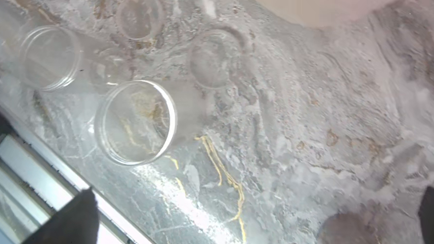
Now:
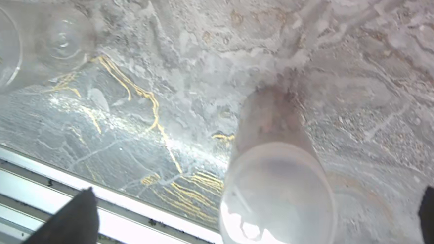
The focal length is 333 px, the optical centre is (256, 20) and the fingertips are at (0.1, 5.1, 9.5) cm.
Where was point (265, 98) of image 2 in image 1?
[349, 227]
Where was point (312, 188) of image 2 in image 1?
out of view
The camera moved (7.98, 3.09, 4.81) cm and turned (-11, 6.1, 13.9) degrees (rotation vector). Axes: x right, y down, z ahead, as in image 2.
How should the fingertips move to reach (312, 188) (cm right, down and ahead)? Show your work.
In image 1: out of view, so can't triangulate
Depth by eye ~ 15.3 cm
Right of the camera ~ 2.6 cm
Down from the camera ~ 7.2 cm
From the fingertips = (right, down, depth) - fingertips = (2.6, 7.2, 15.3) - (0.1, 5.1, 9.5) = (2.5, 2.1, 5.8) cm
If I closed now, would that point be between the fingertips? no
